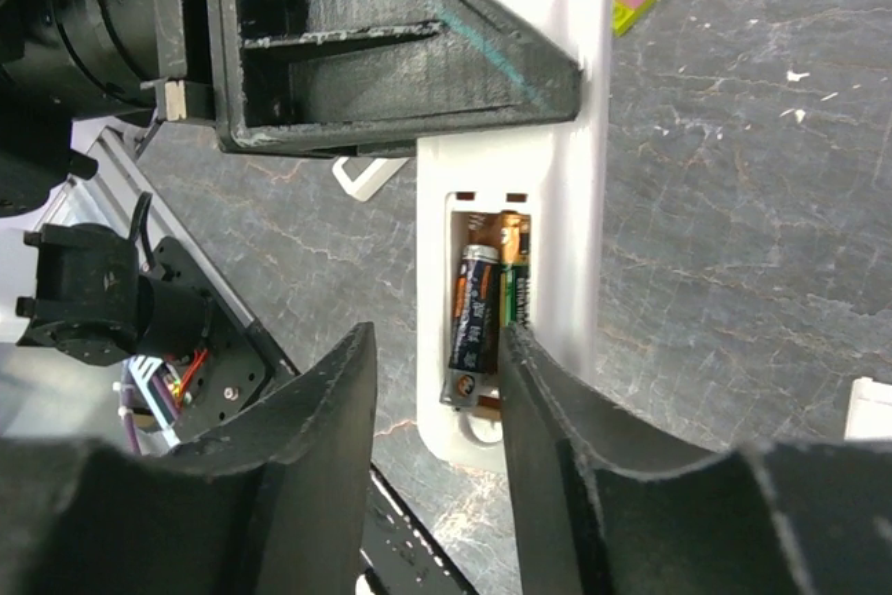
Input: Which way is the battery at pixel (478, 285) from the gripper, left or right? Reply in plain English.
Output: In the photo, the battery at pixel (478, 285) is found to the right of the gripper.
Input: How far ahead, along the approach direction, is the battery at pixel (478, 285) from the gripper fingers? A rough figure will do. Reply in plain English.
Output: Measured along the approach axis, the fingertips are short of the battery at pixel (478, 285) by 0.01 m.
